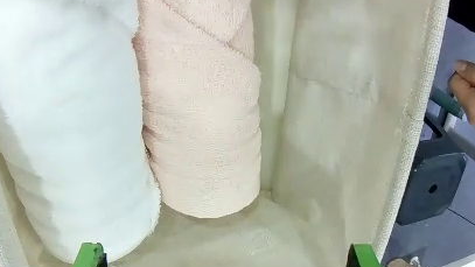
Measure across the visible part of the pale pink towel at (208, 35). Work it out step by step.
True span ~ 6.2 cm
Opposite edges: (135, 47), (252, 29)
Span in pixels = sqrt((252 - 135)**2 + (47 - 29)**2) = 118 px
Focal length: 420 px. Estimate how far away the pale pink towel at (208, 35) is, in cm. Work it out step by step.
Depth = focal length * true span / span in pixels = 420 * 6.2 / 118 = 22.1 cm
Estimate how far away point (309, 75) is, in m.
0.29
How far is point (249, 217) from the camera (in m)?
0.33
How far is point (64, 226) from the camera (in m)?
0.23
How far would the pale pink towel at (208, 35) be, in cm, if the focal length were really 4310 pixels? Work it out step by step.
Depth = focal length * true span / span in pixels = 4310 * 6.2 / 118 = 226.5 cm
